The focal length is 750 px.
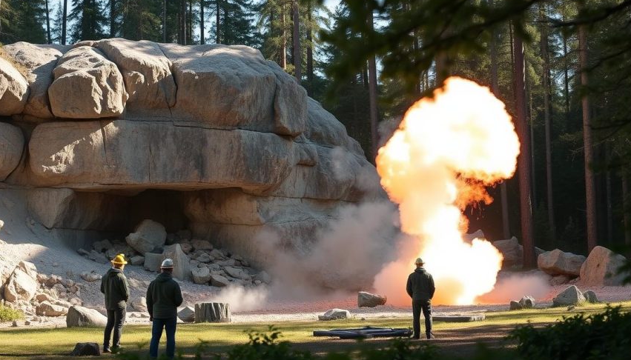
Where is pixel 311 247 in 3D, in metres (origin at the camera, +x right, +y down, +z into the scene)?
(-0.20, 3.05, 33.95)

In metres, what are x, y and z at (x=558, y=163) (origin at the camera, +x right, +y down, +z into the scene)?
(17.07, -1.17, 52.83)

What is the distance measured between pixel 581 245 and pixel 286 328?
106ft

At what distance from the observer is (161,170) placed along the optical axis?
31.2 m

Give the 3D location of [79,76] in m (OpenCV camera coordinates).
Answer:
(-9.08, -3.98, 28.76)

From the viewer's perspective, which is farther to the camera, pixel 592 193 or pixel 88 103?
pixel 592 193

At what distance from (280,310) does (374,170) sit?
1290 centimetres

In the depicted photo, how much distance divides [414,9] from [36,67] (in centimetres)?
2659

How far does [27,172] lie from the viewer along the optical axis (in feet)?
100

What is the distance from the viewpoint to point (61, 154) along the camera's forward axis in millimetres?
29530

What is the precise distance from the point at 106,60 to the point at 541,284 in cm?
2124

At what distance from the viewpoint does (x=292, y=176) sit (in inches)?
1380

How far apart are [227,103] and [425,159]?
340 inches

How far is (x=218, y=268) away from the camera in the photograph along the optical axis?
32121mm

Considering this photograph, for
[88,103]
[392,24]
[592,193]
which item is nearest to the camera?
[392,24]

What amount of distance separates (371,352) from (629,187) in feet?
143

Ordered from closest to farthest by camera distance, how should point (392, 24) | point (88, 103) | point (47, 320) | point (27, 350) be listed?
1. point (392, 24)
2. point (27, 350)
3. point (47, 320)
4. point (88, 103)

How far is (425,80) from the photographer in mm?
44384

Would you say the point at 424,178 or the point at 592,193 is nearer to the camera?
the point at 424,178

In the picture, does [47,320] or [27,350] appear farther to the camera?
[47,320]

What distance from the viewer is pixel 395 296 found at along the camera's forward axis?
31.8 m

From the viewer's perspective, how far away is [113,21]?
2092 inches

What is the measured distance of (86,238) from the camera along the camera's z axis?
109ft
